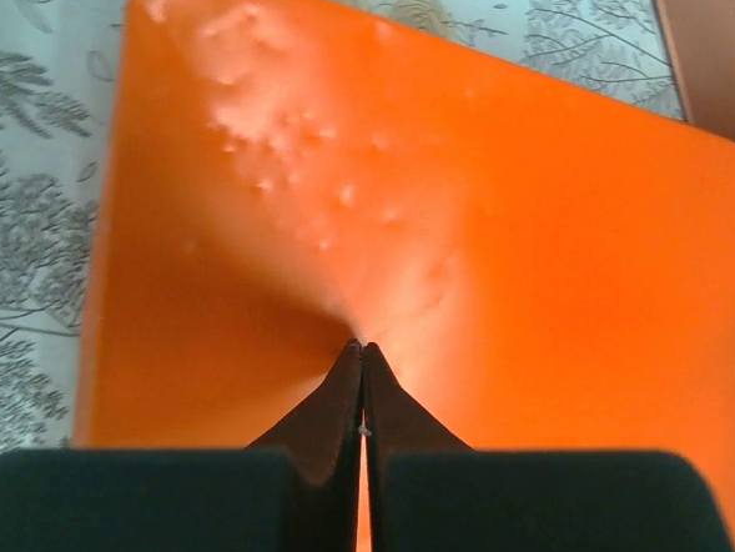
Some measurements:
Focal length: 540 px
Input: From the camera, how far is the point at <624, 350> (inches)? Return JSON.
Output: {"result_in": 7.8}
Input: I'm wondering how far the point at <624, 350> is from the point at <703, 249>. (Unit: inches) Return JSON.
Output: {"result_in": 2.0}
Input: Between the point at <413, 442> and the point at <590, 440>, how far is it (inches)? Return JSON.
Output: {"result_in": 5.9}
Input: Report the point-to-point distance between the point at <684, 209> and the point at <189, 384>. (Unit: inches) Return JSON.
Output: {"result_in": 7.1}
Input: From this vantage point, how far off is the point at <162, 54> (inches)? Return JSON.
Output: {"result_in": 4.3}
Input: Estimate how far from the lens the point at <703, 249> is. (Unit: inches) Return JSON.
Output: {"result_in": 8.1}
